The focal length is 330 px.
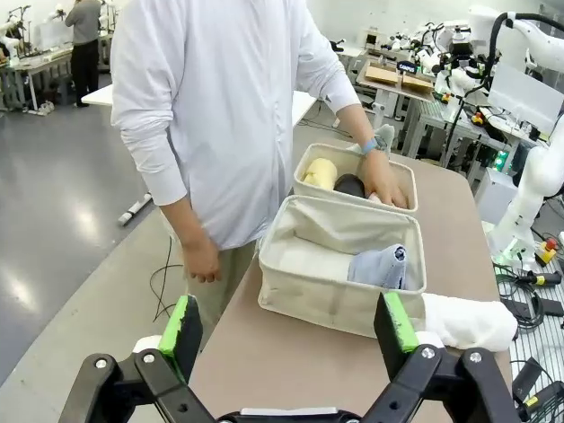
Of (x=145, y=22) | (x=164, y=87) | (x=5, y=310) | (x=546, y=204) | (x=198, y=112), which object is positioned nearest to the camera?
(x=145, y=22)

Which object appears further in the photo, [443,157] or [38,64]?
[38,64]

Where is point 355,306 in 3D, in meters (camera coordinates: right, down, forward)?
(0.122, 0.158, 0.517)

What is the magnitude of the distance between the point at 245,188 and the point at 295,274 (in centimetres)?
29.7

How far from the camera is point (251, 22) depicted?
0.565 m

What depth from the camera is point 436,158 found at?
8.871 ft

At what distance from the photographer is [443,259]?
74.2 cm

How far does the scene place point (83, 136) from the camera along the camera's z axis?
9.344ft

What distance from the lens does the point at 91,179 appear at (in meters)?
2.296

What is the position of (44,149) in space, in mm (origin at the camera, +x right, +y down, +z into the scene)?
(-2387, -629, 2621)

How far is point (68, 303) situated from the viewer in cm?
141.1

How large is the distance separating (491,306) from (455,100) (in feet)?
7.257

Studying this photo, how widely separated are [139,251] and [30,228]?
0.944 metres

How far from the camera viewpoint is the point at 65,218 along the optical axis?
6.297ft

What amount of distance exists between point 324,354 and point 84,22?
12.565 ft

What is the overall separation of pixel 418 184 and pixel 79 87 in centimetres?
377.8

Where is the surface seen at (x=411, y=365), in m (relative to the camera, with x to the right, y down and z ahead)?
(0.041, 0.049, 0.090)

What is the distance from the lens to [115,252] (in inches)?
68.06

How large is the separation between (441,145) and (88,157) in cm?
317.2

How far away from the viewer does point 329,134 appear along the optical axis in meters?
3.455

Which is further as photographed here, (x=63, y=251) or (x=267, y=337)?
(x=63, y=251)

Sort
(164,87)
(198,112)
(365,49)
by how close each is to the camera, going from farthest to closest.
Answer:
(365,49) > (198,112) > (164,87)

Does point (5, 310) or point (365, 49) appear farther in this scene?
point (365, 49)
